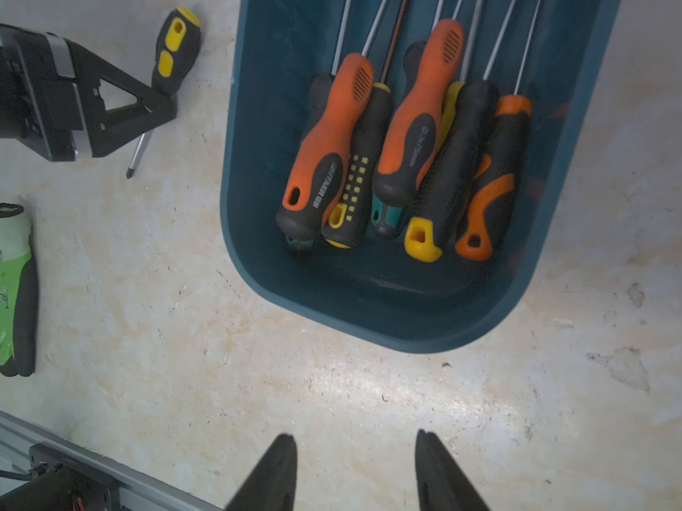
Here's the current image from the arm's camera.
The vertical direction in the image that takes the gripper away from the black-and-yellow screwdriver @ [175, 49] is down.
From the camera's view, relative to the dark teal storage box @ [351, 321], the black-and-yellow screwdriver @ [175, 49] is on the left.
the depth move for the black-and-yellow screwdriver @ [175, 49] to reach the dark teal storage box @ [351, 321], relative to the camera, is closer
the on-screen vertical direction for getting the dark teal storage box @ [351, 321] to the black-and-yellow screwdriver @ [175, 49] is up
